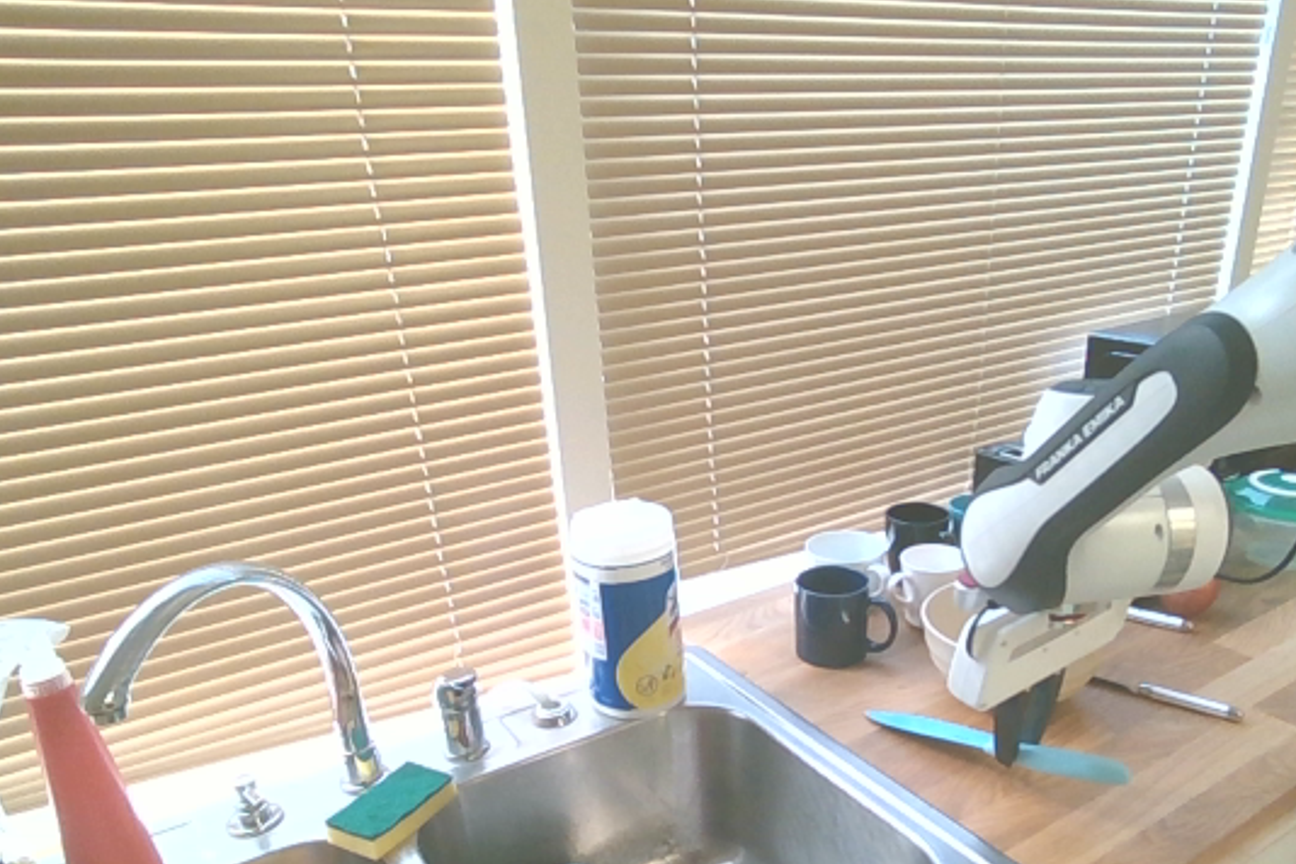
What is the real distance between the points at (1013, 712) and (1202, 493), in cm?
26.9
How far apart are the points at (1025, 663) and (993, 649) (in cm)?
5.5
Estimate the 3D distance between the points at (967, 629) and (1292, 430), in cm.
29.9
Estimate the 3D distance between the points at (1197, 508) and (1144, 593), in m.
0.065
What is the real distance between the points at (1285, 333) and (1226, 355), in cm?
2.5
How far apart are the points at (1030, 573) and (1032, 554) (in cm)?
1.5
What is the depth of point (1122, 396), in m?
0.529
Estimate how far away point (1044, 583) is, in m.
0.614
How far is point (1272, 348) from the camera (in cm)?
46.5
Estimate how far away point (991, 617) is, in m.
0.752
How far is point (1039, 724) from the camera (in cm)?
85.5
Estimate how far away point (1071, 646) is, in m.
0.817
